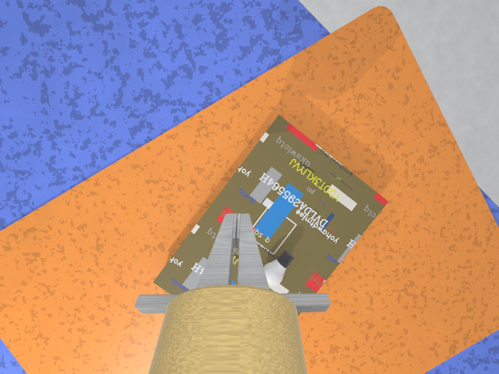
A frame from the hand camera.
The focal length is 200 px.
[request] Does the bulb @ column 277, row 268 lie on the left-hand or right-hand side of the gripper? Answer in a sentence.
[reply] Horizontally, the bulb @ column 277, row 268 is offset from the gripper to the right.
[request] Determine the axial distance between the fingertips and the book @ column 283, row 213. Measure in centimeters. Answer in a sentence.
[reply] The approach-axis offset between the TCP and the book @ column 283, row 213 is 3.3 centimeters.
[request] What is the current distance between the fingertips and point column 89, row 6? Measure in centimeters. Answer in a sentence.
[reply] The Euclidean distance from the gripper fingertips to point column 89, row 6 is 25.8 centimeters.
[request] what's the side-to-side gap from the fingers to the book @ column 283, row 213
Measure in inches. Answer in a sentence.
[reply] The sideways correction needed to align the end effector with the book @ column 283, row 213 is 1.7 inches right.
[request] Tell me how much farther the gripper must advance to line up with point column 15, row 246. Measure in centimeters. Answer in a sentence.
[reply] Along the tool axis, point column 15, row 246 sits beyond the tool tip by 1.9 centimeters.
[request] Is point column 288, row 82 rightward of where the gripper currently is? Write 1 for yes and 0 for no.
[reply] 1
